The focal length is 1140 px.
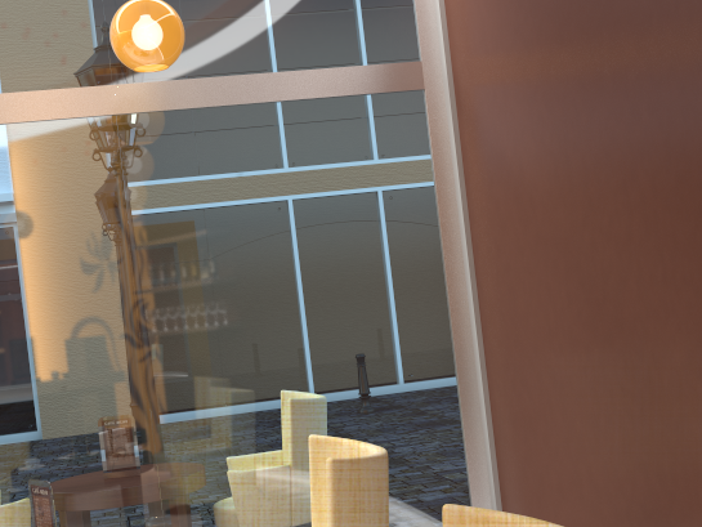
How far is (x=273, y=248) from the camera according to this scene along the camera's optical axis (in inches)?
221

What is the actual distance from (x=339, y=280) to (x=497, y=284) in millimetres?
796

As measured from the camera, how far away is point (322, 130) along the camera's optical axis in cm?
571

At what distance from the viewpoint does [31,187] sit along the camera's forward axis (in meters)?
5.40

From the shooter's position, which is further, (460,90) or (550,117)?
(460,90)

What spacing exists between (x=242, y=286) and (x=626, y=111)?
2.33 m

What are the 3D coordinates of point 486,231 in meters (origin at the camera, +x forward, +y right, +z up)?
(5.50, 0.65, 0.15)

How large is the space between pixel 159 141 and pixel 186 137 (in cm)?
13

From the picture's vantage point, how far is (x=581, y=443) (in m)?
4.60

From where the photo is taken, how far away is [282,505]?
18.2 feet

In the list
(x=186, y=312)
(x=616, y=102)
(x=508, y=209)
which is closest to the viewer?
(x=616, y=102)

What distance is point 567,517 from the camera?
190 inches

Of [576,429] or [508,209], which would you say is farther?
[508,209]

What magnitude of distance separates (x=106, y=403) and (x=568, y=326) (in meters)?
2.24

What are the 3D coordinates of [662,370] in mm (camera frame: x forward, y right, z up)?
(3781, 1028, -354)

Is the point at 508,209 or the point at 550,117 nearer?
the point at 550,117

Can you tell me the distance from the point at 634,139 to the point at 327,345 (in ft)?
7.40

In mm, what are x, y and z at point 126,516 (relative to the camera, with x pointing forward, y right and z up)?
(5404, -1075, -1210)

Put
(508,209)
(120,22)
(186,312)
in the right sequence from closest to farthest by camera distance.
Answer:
(120,22) → (508,209) → (186,312)

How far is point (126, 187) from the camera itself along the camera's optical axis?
18.0 feet

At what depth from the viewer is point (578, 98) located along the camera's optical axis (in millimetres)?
4278

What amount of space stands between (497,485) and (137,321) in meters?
1.96

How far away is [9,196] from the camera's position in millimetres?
5380
